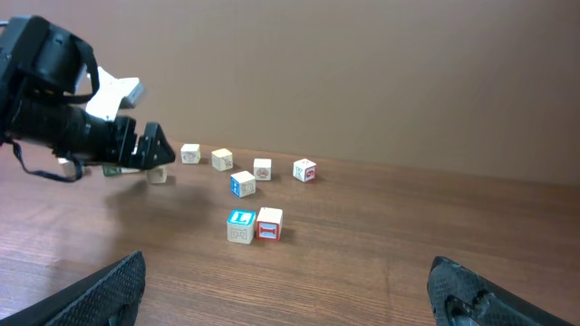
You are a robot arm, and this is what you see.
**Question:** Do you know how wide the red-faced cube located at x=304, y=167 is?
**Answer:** 4.1 centimeters

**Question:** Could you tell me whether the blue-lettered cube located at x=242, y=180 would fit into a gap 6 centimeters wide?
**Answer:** yes

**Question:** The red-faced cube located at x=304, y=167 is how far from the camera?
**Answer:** 52.4 centimeters

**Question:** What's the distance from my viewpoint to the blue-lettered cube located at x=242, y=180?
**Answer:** 46.8 centimeters

